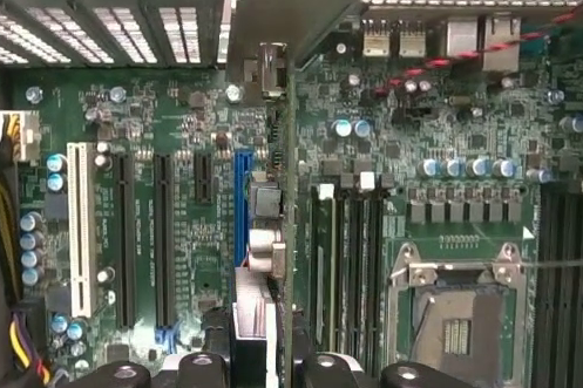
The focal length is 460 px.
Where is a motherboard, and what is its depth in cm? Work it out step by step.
Position in the image: (151, 194)
Edge pixels: (21, 229), (539, 223)
Size in the image = √((539 - 21)² + (229 - 223)²) = 518 px
Physical size ≈ 27.0 cm
Depth = focal length · physical size / size in the image = 460 · 27.0 / 518 = 24.0 cm
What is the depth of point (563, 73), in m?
0.241
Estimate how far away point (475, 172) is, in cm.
23.5
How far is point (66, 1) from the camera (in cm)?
13.3
